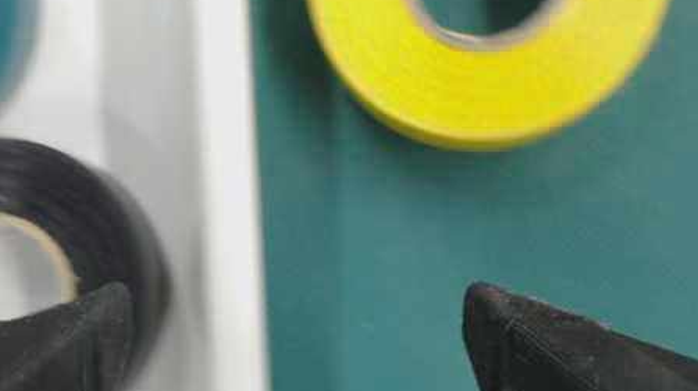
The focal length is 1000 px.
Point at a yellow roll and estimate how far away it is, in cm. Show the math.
Pixel: (453, 89)
Edge pixels: (315, 26), (659, 26)
Size in the image = 659 - 315 = 344 px
Real size ≈ 7.0 cm
Distance from the camera = focal length × real size / size in the image = 1000 × 7.0 / 344 = 20.3 cm
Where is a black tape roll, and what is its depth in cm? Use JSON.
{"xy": [28, 182], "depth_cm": 21.2}
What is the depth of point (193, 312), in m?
0.226
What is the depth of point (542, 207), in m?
0.223
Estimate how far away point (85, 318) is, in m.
0.149
